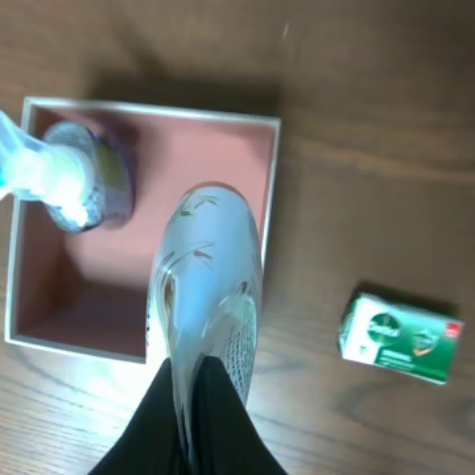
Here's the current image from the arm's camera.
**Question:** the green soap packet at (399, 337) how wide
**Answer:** Measured across, the green soap packet at (399, 337) comes to 5.6 cm.

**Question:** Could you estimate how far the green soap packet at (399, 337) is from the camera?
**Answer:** The camera sees the green soap packet at (399, 337) at a depth of 35.5 cm.

